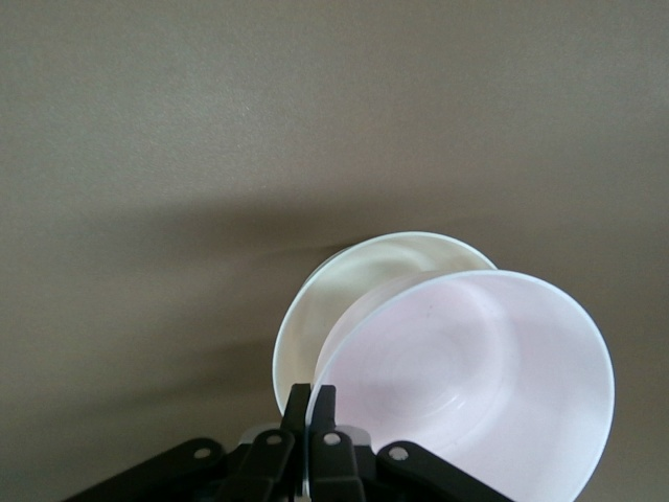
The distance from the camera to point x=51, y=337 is 194 mm.
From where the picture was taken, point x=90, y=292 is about 194 mm away.
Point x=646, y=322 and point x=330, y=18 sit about 278 mm from each other.
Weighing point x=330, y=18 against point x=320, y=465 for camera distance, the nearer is point x=320, y=465.
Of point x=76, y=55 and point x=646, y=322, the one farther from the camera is point x=646, y=322.
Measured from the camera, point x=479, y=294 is 189 mm away.
